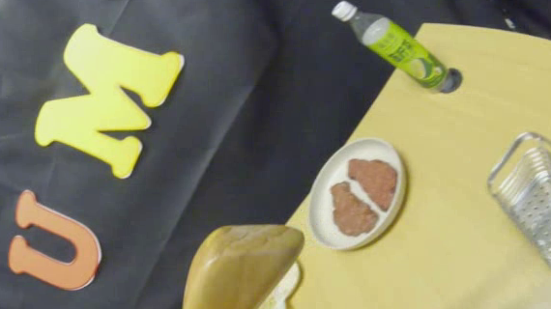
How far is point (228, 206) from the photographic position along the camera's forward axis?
0.754 metres

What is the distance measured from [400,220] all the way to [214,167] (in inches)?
17.83

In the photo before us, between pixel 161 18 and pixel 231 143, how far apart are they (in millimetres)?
370

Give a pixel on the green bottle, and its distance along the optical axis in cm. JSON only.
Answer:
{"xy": [398, 45], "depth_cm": 40.3}

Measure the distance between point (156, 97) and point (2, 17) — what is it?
1.705 ft

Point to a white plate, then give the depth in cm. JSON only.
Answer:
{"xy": [359, 192], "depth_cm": 50.5}

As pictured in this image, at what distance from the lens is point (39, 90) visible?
0.583 meters

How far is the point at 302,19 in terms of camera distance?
2.146ft

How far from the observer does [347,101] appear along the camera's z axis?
0.735 m

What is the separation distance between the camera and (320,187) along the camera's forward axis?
588 millimetres

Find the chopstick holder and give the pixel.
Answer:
(544,199)

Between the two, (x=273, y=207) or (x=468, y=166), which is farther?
(x=273, y=207)

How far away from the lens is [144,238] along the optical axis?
28.45 inches

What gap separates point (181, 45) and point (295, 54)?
253mm

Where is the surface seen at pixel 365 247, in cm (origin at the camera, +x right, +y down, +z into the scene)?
(14.5, 15.5, 44.5)

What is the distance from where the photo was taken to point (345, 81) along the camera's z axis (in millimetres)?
718

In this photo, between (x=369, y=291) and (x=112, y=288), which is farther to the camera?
(x=112, y=288)

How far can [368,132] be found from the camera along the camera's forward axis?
1.902 feet

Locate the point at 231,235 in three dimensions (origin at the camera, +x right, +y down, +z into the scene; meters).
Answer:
(-0.013, 0.027, 0.088)

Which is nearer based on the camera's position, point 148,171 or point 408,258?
point 408,258

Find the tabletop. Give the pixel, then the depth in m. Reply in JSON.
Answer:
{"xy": [441, 261], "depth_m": 0.324}

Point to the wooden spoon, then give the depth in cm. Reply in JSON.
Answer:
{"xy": [232, 289], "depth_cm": 8.1}
